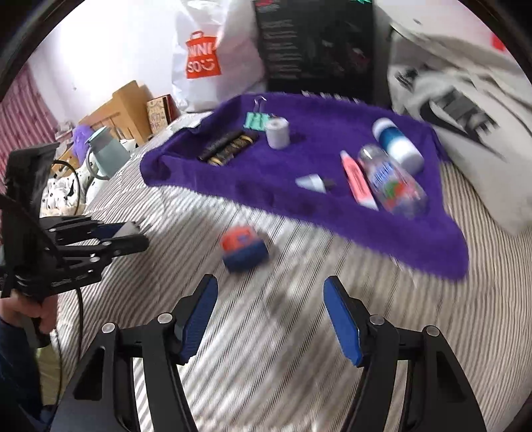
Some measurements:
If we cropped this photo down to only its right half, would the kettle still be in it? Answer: no
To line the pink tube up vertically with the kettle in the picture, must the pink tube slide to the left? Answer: yes
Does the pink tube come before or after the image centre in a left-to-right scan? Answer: after
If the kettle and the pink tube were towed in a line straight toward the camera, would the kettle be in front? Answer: no
